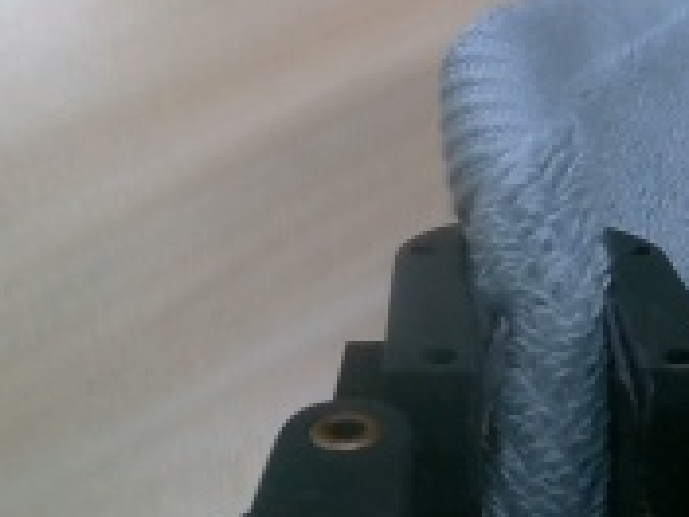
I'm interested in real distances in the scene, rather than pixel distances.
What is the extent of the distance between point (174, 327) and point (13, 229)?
0.04m

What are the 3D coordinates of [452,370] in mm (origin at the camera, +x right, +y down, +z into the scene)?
(10, 10, 76)

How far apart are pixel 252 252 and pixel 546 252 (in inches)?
3.40

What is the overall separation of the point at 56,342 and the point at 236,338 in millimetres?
30

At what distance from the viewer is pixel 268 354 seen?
0.515ft

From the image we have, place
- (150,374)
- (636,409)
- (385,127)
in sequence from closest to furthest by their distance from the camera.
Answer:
(636,409) → (150,374) → (385,127)

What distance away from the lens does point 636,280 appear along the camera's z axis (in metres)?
0.09

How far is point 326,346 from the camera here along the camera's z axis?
159mm

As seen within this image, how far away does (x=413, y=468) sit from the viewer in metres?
0.07

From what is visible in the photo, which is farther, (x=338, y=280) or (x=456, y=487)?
(x=338, y=280)

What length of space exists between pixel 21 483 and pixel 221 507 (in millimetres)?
31

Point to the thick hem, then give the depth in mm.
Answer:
[546, 362], 88 mm

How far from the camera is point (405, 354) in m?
0.08

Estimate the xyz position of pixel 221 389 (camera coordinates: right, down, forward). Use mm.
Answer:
(-21, 23, 152)

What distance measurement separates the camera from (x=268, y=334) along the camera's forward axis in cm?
15.9

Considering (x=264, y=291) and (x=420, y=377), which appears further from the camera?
(x=264, y=291)

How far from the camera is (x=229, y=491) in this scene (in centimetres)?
14.2

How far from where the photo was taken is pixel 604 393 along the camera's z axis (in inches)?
3.38
